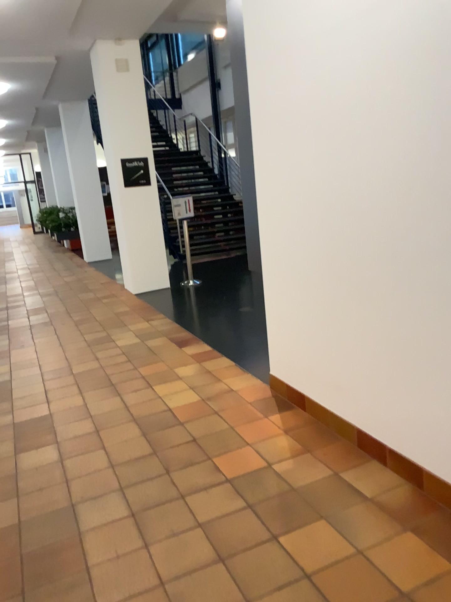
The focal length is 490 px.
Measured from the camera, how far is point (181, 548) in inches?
83.7

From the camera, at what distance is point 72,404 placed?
375cm

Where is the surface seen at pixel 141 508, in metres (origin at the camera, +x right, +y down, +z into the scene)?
(-0.41, 1.05, 2.43)

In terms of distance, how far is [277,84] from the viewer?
2863mm

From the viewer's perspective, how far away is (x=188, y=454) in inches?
113

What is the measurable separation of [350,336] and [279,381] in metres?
0.99

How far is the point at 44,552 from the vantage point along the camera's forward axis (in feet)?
7.17

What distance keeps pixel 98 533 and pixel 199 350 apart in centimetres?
252

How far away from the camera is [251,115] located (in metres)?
3.18

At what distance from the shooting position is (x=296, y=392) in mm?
3375

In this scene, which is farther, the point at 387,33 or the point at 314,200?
the point at 314,200

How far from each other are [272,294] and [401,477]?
1405mm

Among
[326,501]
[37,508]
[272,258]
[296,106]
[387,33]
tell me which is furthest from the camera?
[272,258]

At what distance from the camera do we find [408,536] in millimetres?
2047

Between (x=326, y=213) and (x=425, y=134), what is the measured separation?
2.54 ft

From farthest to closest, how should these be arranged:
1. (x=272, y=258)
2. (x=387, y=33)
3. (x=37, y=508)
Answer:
(x=272, y=258), (x=37, y=508), (x=387, y=33)

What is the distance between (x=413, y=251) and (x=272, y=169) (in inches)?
49.2

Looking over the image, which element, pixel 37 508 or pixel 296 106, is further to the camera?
pixel 296 106

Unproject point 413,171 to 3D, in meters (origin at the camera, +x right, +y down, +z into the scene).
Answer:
(0.78, -0.50, 2.03)

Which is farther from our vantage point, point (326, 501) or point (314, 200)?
point (314, 200)

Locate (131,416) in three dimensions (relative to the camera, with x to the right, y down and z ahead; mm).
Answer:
(-649, 850, 3453)

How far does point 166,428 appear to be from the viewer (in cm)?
322

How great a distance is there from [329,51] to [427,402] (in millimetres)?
1712
